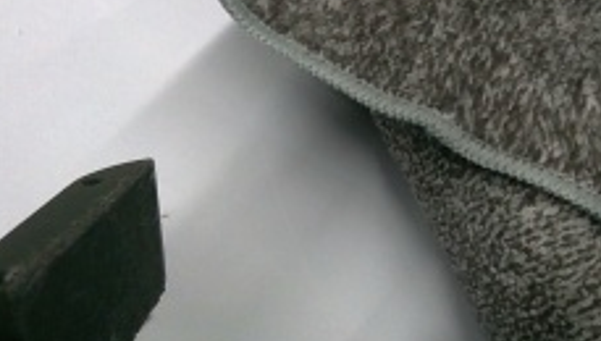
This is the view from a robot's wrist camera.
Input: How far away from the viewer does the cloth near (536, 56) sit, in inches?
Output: 5.2
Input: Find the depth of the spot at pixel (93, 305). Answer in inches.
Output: 3.1
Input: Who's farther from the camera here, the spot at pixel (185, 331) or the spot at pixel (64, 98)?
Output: spot at pixel (64, 98)
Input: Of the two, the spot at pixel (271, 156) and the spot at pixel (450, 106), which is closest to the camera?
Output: spot at pixel (450, 106)
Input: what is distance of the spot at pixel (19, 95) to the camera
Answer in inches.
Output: 7.3
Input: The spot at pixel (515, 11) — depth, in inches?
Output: 5.5
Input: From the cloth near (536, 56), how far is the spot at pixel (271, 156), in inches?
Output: 3.1
